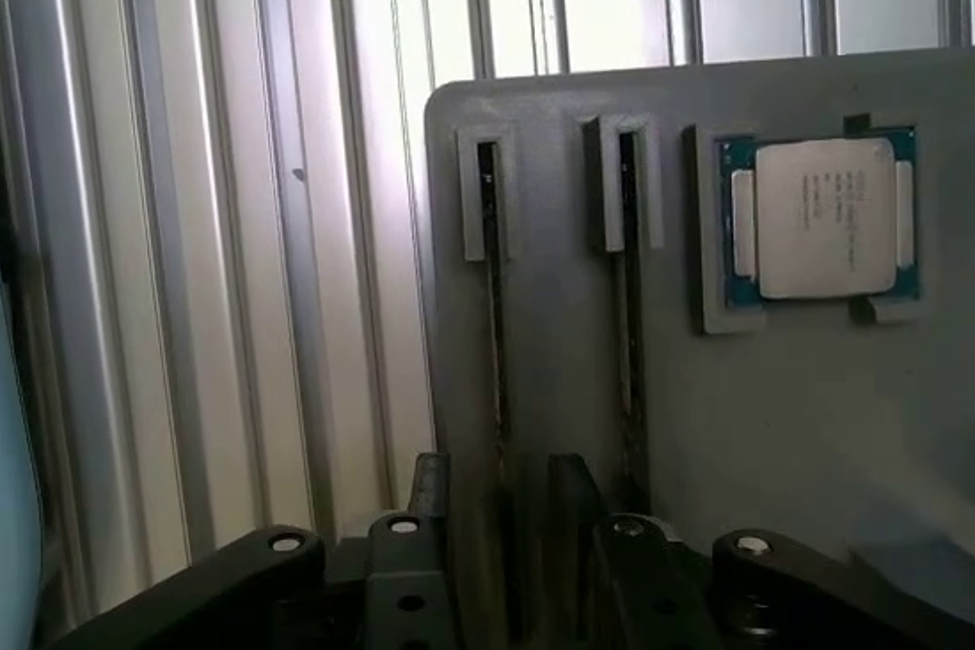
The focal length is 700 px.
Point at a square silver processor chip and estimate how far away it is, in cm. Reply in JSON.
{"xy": [824, 192], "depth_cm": 18.6}
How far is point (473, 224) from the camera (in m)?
0.182
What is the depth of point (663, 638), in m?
0.076
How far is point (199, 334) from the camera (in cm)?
21.7
